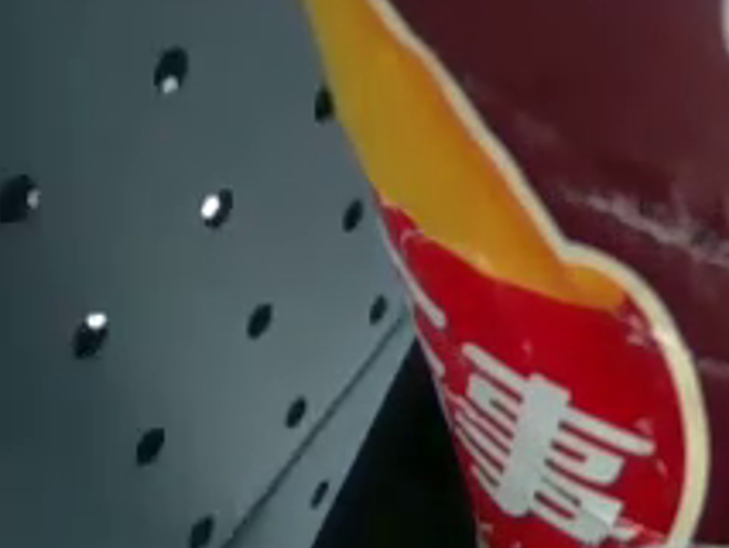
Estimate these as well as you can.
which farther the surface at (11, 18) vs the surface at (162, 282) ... the surface at (162, 282)
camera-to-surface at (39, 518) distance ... 6.5 inches
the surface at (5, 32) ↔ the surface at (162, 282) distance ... 1.8 inches
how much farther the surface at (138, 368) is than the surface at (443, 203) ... 4.7 inches
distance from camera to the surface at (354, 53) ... 1.9 inches
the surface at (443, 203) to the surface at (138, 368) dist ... 5.0 inches
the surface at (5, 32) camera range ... 5.2 inches
